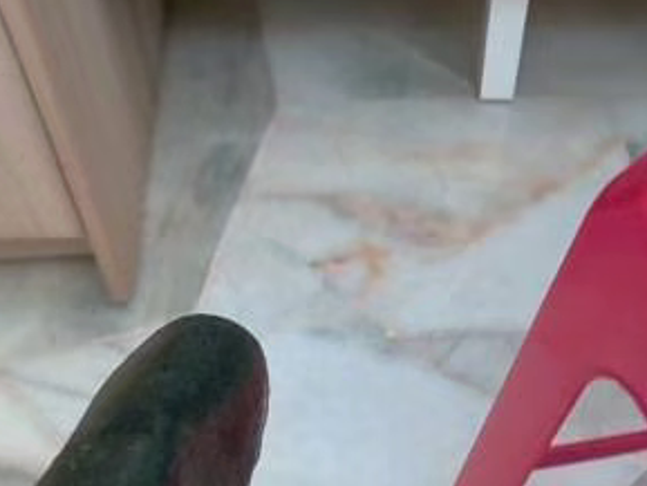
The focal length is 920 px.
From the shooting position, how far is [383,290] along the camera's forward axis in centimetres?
83.1

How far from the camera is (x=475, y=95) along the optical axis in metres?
1.00

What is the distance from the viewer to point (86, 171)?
712 mm

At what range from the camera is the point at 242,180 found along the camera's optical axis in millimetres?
926

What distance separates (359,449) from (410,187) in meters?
0.30

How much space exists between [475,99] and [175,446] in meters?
0.96

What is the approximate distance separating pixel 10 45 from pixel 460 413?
43.2cm

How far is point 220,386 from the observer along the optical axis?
8.7 cm

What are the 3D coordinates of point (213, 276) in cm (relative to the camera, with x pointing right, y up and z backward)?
(-10.0, -3.4, -84.6)

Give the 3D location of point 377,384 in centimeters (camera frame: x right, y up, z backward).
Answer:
(4.5, -12.3, -76.3)

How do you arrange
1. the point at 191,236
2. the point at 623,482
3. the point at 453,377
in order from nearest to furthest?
1. the point at 623,482
2. the point at 453,377
3. the point at 191,236

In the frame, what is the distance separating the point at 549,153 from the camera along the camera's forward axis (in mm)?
942

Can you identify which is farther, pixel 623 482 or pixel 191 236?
pixel 191 236

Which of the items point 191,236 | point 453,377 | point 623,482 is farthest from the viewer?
point 191,236

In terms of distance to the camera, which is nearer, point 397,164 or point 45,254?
point 45,254

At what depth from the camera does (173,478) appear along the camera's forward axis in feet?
0.23

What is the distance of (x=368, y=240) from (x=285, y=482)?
26.3cm

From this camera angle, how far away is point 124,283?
81.3cm

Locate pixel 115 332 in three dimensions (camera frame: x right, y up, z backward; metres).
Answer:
(-0.182, -0.082, -0.809)

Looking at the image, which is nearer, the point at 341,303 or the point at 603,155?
the point at 341,303

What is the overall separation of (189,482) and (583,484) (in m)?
0.67

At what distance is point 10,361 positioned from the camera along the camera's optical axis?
79.3 centimetres
